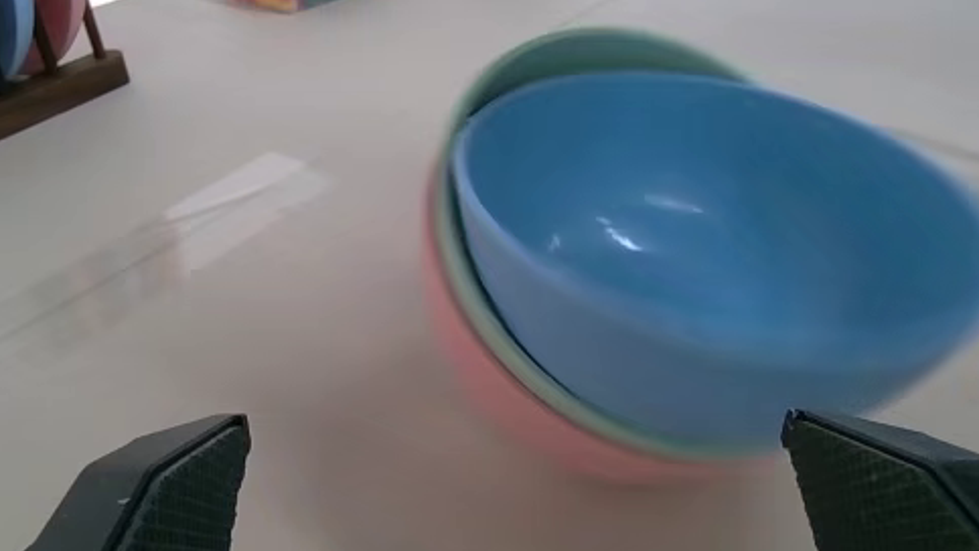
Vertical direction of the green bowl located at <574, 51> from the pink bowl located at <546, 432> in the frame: up
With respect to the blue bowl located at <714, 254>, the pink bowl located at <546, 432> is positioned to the left in the frame.
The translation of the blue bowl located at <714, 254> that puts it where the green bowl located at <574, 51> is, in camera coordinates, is 4.7 cm to the left, 6.5 cm up and 0.5 cm back.
